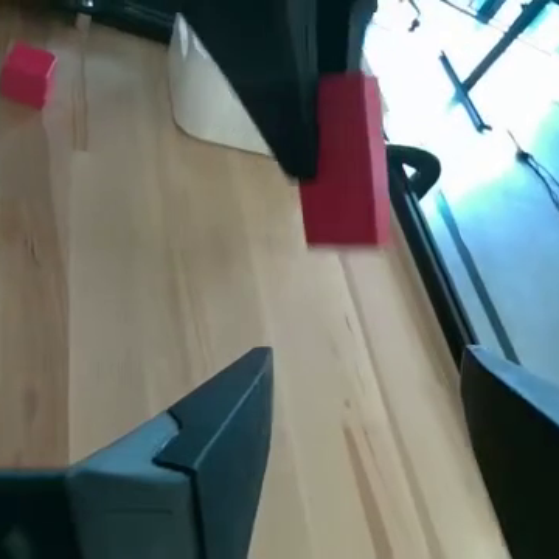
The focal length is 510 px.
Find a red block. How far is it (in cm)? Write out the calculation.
Location: (27, 69)
Edge pixels: (19, 102), (36, 49)
Apparent span = √((36 − 19)² + (102 − 49)²) = 56 px
Real span ≈ 4.2 cm
Depth = focal length × real span ÷ apparent span = 510 × 4.2 ÷ 56 = 38.2 cm
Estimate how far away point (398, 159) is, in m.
0.579
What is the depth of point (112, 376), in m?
0.304
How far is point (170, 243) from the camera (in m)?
0.379
